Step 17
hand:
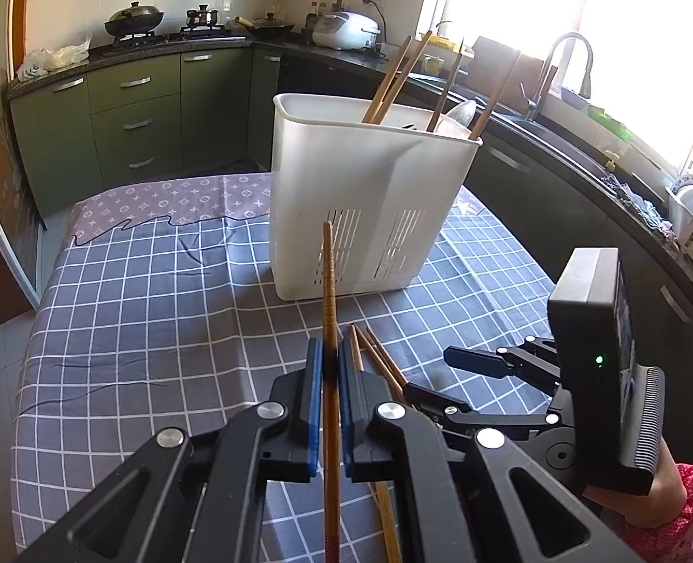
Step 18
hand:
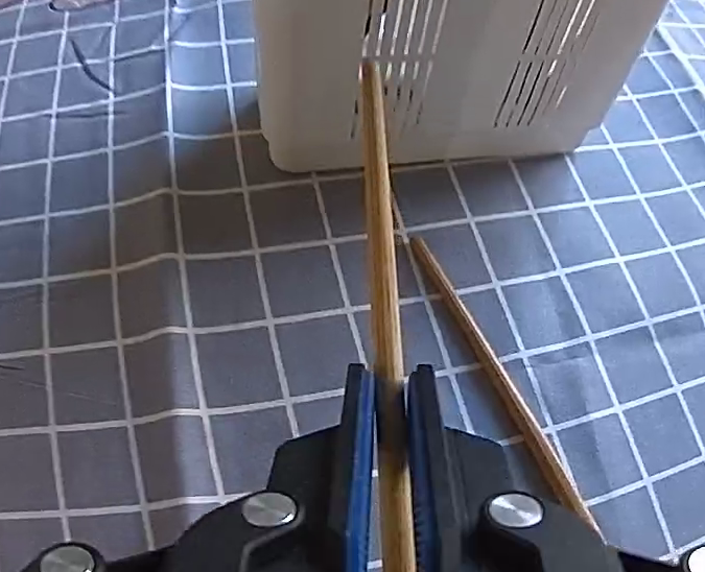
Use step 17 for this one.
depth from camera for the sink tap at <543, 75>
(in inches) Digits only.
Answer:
31.8
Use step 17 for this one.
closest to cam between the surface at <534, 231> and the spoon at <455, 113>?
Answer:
spoon at <455, 113>
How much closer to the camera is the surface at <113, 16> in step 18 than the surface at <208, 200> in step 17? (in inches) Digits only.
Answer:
2.8
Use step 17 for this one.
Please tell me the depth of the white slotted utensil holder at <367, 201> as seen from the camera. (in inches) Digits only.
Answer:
8.3
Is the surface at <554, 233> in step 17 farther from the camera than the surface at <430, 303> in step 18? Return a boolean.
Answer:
True
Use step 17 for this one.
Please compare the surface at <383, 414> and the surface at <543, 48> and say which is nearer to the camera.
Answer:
surface at <383, 414>
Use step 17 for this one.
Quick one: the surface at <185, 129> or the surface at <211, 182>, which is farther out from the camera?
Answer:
surface at <185, 129>
